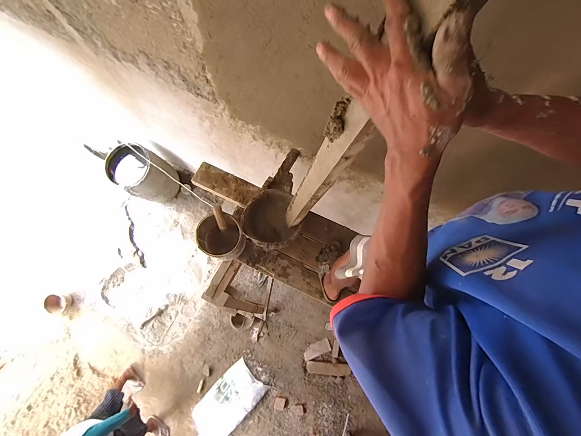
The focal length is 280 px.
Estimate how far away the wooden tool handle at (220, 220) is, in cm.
111.4
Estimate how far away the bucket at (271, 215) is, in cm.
121.7
